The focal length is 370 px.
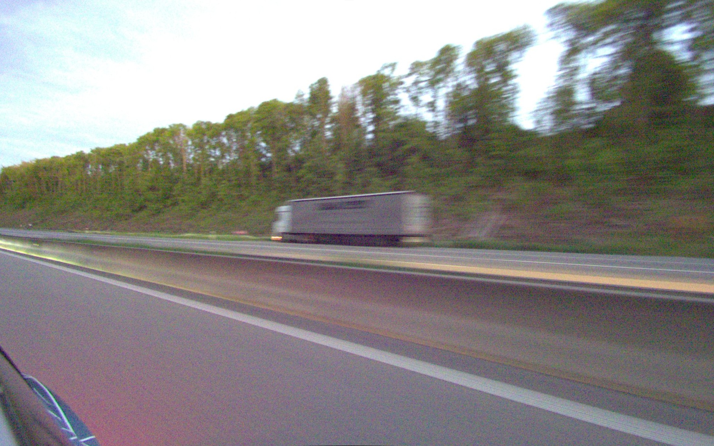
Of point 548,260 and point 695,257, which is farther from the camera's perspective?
point 695,257

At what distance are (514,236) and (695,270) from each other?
2212 cm

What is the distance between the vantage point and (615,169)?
125 ft

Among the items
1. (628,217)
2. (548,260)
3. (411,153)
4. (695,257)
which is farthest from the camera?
(411,153)

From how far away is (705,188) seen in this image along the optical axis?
33444 millimetres

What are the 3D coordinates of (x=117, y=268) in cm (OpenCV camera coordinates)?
(-736, 143, 1168)

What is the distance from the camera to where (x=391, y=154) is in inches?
2538

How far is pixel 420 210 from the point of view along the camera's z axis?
28.1 m

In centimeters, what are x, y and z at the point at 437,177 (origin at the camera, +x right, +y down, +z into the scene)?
(1319, -658, 5678)

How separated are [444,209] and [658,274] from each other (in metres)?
30.0

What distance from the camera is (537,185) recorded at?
139ft

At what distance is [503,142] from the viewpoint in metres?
51.7

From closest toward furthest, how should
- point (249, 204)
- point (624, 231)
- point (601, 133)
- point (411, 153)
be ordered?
point (624, 231)
point (601, 133)
point (411, 153)
point (249, 204)

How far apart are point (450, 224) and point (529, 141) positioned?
834 inches

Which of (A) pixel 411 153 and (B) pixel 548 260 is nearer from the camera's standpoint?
(B) pixel 548 260

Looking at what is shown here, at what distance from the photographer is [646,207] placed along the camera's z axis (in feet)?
111

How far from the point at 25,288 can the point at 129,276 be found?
227cm

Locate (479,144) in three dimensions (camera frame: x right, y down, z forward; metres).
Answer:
(19.32, -11.36, 56.18)

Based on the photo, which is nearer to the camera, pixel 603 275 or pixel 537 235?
pixel 603 275

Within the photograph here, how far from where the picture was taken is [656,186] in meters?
36.4

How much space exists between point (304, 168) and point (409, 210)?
5222 centimetres

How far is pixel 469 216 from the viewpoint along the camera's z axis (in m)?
42.6

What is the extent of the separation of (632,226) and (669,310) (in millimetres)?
34788
